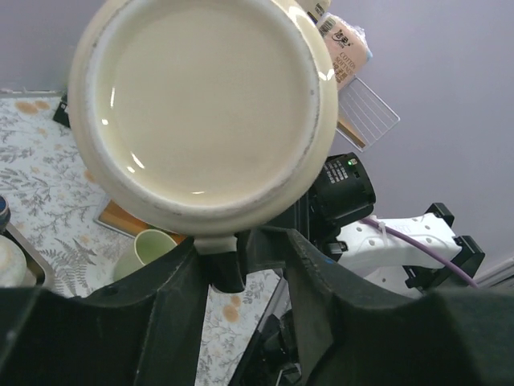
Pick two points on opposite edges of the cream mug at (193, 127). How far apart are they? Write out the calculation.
Actual span ≈ 8.0 cm
Endpoints: (71, 127), (335, 127)
Span in the image = 335 − 71 = 264 px
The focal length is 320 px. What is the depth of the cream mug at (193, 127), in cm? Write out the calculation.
Distance = focal length × actual span ÷ span in the image = 320 × 8.0 ÷ 264 = 9.7 cm
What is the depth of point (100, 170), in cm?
9.3
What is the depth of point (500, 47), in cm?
60.4
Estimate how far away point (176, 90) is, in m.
0.094
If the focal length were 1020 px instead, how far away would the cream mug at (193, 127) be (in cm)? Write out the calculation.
Distance = focal length × actual span ÷ span in the image = 1020 × 8.0 ÷ 264 = 30.9 cm
